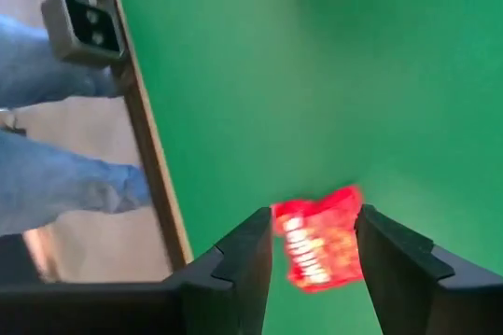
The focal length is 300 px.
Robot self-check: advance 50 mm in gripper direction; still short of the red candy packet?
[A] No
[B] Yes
[B]
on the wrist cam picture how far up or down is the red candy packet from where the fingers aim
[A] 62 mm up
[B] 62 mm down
[B]
